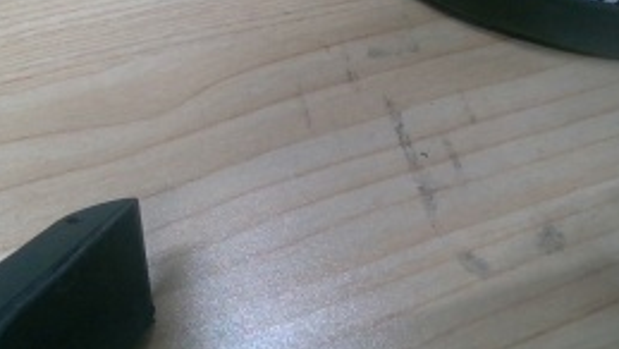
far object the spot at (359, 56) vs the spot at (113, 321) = spot at (359, 56)
